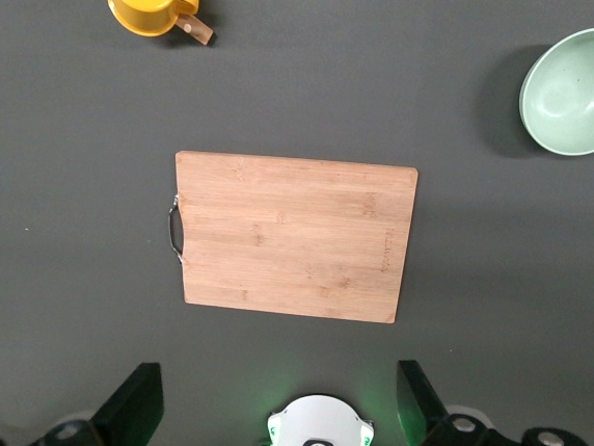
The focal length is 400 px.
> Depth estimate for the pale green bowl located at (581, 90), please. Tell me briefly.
The distance from the camera to the pale green bowl located at (581, 90) is 0.484 m.
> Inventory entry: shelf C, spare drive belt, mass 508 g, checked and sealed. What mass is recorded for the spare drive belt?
The recorded mass of the spare drive belt is 508 g.
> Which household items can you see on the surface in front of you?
Cutting board, yellow mug, pale green bowl
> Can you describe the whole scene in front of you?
A rectangular wooden cutting board with a metal handle lies near the middle of a plain dark grey surface. A yellow mug with a wooden piece by it is partly in view at the top, and a pale green bowl is cut off at the right edge. Along the bottom are two dark gripper fingers and a white rounded device with a green glow.
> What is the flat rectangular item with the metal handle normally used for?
Cutting and chopping food
